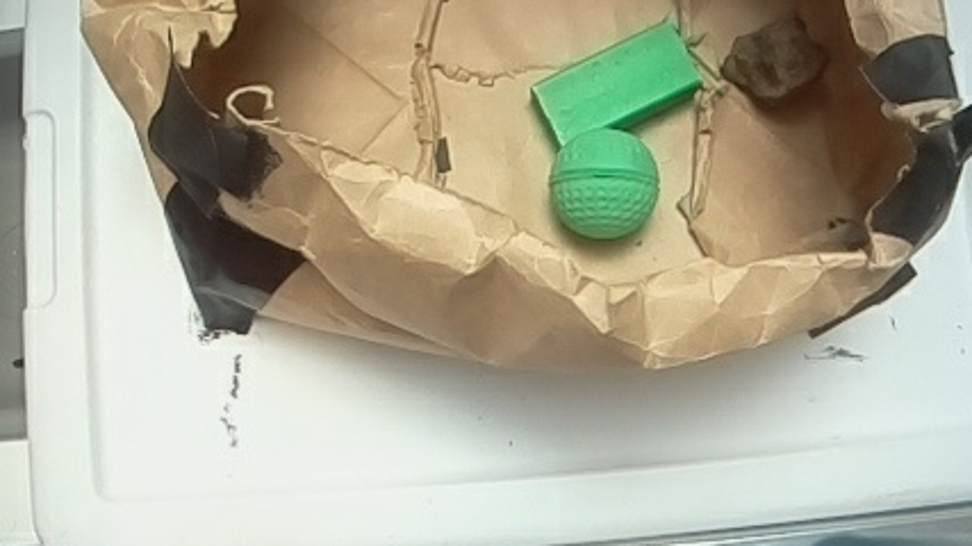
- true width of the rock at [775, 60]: 3.2 cm
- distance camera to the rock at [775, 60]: 28.0 cm
